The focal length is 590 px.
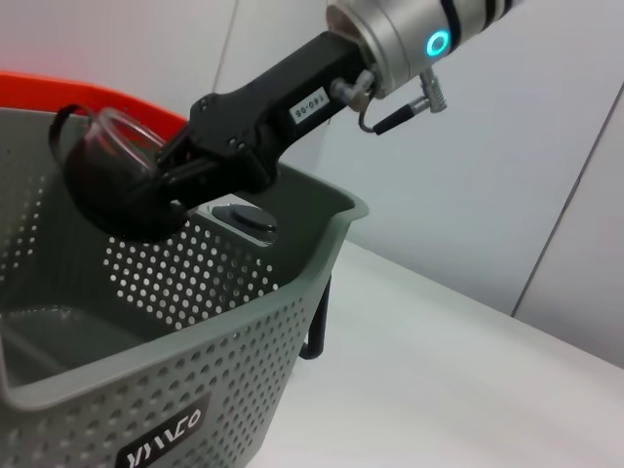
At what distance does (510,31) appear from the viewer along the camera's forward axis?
0.873 metres

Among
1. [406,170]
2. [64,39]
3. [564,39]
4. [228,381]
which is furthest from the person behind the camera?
[406,170]

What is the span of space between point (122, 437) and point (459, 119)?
803mm

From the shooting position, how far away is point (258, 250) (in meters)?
0.437

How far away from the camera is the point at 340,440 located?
473 mm

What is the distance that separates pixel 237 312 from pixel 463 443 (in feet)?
1.129

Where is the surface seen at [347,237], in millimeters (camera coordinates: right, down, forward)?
(72, -2, 1027)

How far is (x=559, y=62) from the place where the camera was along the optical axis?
0.860m

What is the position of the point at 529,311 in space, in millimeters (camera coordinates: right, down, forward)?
(354, 116, 947)

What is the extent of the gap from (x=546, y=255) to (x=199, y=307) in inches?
25.33

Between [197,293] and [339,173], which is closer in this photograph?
[197,293]

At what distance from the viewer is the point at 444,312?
2.691ft

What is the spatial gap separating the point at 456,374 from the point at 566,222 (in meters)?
0.383

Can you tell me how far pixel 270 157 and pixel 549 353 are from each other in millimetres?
594

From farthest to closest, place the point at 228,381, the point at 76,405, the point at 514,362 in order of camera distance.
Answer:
1. the point at 514,362
2. the point at 228,381
3. the point at 76,405

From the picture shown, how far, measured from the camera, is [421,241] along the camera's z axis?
0.981m

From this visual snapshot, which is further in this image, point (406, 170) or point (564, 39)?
point (406, 170)

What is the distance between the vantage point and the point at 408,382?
0.596 metres

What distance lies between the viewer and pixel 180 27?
55.6 centimetres

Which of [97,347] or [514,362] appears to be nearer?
[97,347]

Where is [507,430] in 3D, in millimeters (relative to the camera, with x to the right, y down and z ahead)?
(192, 184, 572)

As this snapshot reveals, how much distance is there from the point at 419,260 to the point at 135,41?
61.8 cm

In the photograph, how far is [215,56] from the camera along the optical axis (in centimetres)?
62.3
